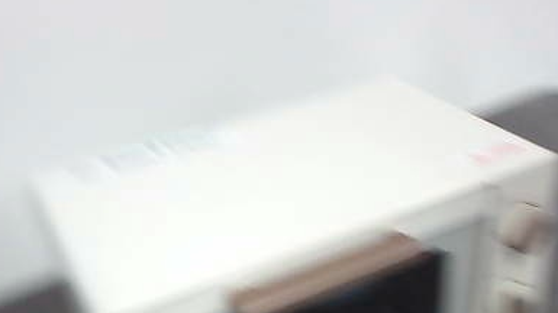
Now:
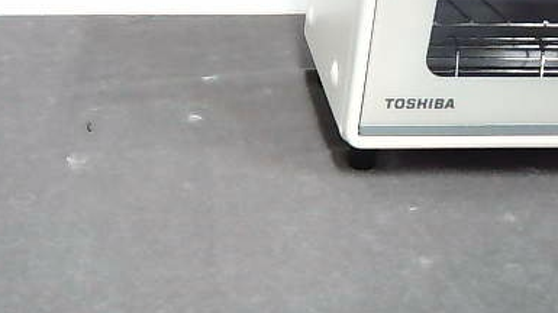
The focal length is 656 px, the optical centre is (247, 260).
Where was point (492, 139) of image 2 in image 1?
out of view
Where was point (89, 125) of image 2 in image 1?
out of view
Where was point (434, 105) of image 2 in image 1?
out of view
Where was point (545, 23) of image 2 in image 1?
out of view
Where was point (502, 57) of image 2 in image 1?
out of view
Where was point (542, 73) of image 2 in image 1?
out of view
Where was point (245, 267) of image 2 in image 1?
out of view
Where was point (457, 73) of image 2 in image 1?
out of view
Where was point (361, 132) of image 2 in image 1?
out of view
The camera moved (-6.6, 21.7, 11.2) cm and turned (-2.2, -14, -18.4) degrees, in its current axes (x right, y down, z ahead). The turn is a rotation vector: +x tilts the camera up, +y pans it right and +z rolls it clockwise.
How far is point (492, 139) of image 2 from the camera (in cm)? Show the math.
Same point in image 1: out of view, so can't triangulate
Estimated depth ≈ 39.4 cm
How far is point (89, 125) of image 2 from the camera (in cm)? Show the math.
Same point in image 1: out of view, so can't triangulate
Estimated depth ≈ 46.5 cm
